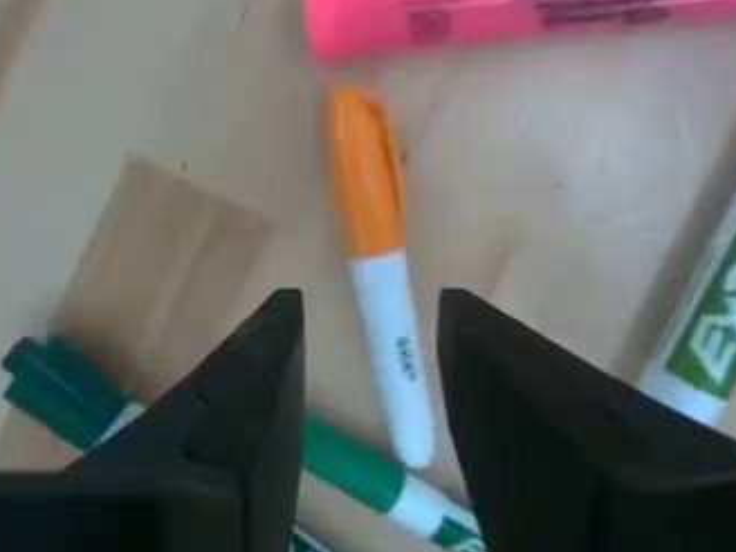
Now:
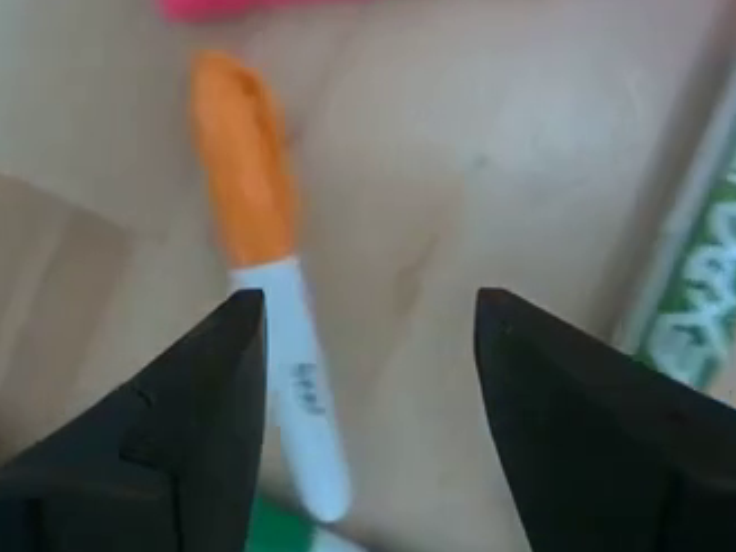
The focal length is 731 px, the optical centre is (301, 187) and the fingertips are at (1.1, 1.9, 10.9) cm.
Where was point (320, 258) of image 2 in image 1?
[422, 253]
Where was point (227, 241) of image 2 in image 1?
[348, 235]
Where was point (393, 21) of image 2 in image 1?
[493, 70]
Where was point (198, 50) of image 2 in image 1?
[336, 81]
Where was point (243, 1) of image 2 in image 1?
[377, 52]
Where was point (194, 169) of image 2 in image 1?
[324, 176]
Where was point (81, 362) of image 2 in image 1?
[221, 322]
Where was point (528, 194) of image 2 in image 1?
[596, 210]
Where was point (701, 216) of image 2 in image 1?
out of view
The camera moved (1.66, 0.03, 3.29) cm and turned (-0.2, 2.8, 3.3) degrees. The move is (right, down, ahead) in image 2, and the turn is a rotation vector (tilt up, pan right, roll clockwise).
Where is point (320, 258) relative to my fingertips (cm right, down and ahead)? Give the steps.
Same point in image 1: (422, 253)
Lens distortion: small
Corrected for the turn = (422, 253) rotated by (0.2, -2.8, -3.3) degrees = (389, 244)
Disparity in x = 389 - 320 = 69 px
Pixels from centre = 389 - 301 = 88 px
Depth = (focal length * move right - pixels from centre * move ahead) / disparity = (731 * 1.66 - 88 * 3.29) / 69 = (1213.46 - 289.52) / 69 = 923.94 / 69 = 13.4 cm
Right of the camera = (x - centre x) * depth / focal length = (320 - 301) * 13.4 / 731 = 0.3 cm
Down from the camera = (y - centre y) * depth / focal length = (258 - 187) * 13.4 / 731 = 1.3 cm
From the fingertips = (right, down, depth) - fingertips = (0.3, 1.3, 13.4) - (1.1, 1.9, 10.9) = (-0.8, -0.6, 2.5) cm
Is that point where the fingertips would close? no
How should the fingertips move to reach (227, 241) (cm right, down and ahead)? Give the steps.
Same point in image 1: (348, 235)
Lens distortion: small
Corrected for the turn = (348, 235) rotated by (0.2, -2.8, -3.3) degrees = (315, 231)
Disparity in x = 315 - 227 = 88 px
Pixels from centre = 315 - 301 = 14 px
Depth = (focal length * move right - pixels from centre * move ahead) / disparity = (731 * 1.66 - 14 * 3.29) / 88 = (1213.46 - 46.06) / 88 = 1167.4 / 88 = 13.3 cm
Right of the camera = (x - centre x) * depth / focal length = (227 - 301) * 13.3 / 731 = -1.3 cm
Down from the camera = (y - centre y) * depth / focal length = (241 - 187) * 13.3 / 731 = 1.0 cm
From the fingertips = (right, down, depth) - fingertips = (-1.3, 1.0, 13.3) - (1.1, 1.9, 10.9) = (-2.4, -0.9, 2.4) cm
Is that point where the fingertips would close? no
